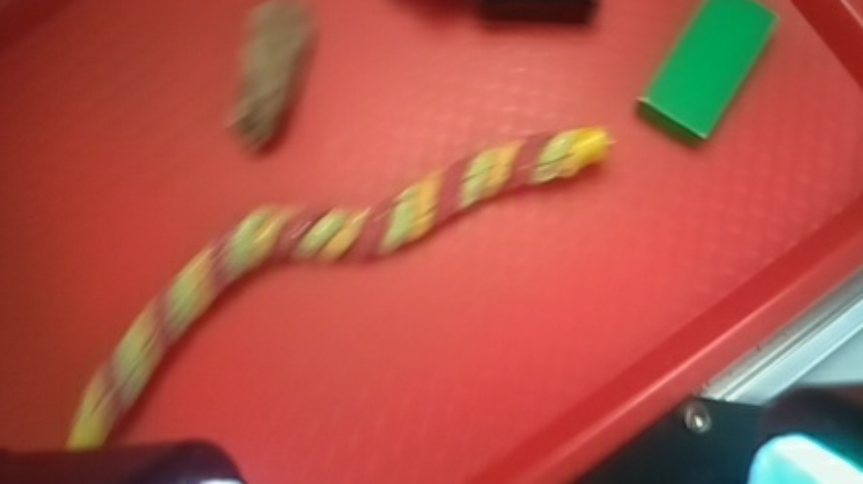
Q: More than 2 in wide: is that true of the green block?
a: No b: Yes
A: a
